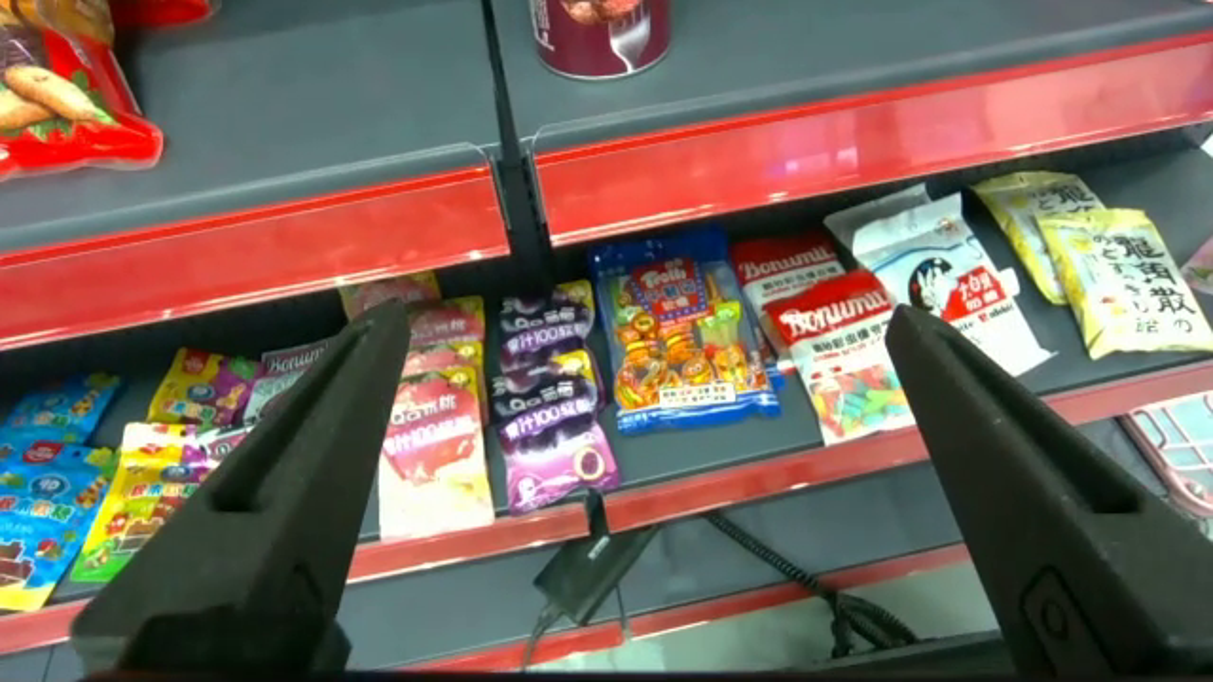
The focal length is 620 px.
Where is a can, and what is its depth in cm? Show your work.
Position in the image: (599, 36)
Edge pixels: (535, 39), (668, 39)
Span in pixels = 668 - 535 = 133 px
Physical span ≈ 6.1 cm
Distance = focal length × physical span / span in pixels = 620 × 6.1 / 133 = 28.4 cm
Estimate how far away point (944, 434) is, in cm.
10.7
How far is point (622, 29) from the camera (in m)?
0.268
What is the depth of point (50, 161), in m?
0.281
